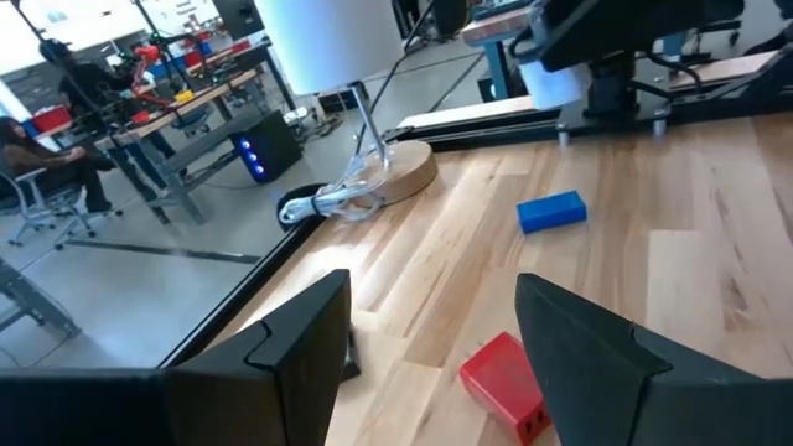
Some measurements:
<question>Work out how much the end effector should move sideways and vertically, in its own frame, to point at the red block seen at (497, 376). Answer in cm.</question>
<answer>Right: 5.3cm, down: 12.4cm</answer>
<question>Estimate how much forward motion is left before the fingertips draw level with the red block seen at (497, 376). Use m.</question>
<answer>0.115m</answer>
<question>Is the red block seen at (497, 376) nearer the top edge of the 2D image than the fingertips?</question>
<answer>No</answer>
